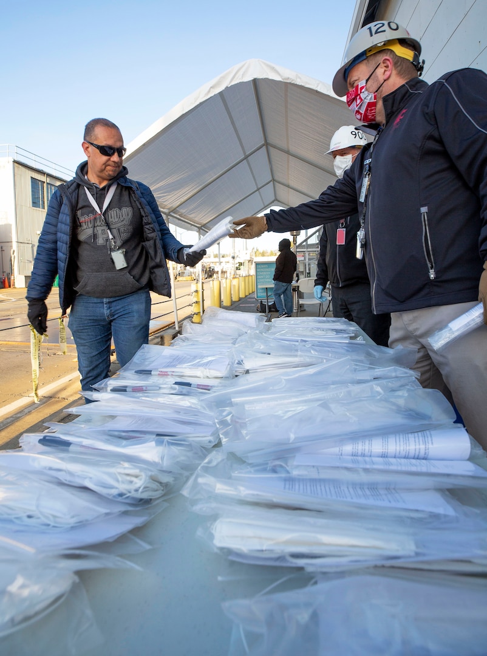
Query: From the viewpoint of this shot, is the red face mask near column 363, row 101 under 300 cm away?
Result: yes
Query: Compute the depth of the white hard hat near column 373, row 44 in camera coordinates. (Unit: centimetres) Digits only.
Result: 132
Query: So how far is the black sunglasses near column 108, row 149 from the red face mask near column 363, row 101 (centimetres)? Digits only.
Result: 94
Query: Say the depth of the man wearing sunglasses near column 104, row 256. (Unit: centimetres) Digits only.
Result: 181
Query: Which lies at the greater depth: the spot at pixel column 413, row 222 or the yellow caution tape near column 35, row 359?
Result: yellow caution tape near column 35, row 359
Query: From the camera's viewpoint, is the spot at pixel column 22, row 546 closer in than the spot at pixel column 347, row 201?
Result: yes
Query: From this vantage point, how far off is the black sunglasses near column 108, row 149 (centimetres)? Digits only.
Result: 171
